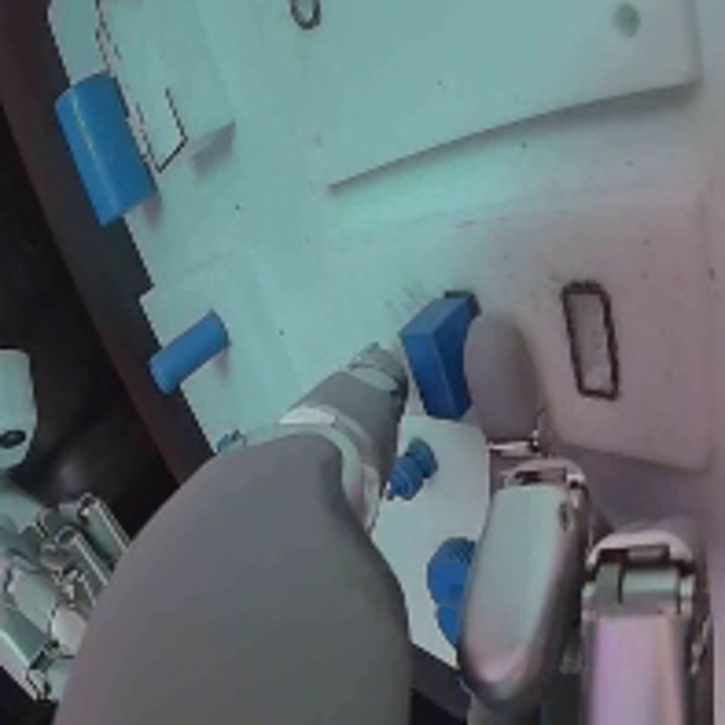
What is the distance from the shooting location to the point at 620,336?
0.103 meters

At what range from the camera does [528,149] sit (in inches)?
4.26

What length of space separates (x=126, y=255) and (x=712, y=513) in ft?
1.287

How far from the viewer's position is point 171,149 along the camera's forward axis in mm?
182

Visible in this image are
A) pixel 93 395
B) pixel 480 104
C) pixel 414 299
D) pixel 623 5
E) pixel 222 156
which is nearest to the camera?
pixel 623 5

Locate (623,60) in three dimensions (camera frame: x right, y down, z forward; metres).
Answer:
(0.045, -0.047, 0.078)

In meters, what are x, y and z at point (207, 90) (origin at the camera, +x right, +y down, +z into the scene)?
(-0.057, -0.080, 0.172)

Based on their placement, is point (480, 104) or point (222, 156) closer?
point (480, 104)

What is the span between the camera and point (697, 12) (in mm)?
71

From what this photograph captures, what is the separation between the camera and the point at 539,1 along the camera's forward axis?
0.085 meters

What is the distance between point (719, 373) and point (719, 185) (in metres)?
0.035

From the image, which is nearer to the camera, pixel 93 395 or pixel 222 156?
pixel 222 156

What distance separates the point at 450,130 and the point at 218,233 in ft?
0.468

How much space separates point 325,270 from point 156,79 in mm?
87

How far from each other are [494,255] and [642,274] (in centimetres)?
3.7

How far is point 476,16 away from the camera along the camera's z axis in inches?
3.77

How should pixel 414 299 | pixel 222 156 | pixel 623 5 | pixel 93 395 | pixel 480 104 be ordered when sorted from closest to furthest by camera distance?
pixel 623 5 < pixel 480 104 < pixel 414 299 < pixel 222 156 < pixel 93 395

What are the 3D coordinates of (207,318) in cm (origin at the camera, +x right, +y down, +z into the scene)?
(-7.4, -1.8, 23.7)

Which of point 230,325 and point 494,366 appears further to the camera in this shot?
point 230,325

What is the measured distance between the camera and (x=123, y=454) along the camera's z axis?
1.067 meters

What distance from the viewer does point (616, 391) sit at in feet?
0.359

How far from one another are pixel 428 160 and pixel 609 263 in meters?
0.053

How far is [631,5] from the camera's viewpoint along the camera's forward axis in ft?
0.241
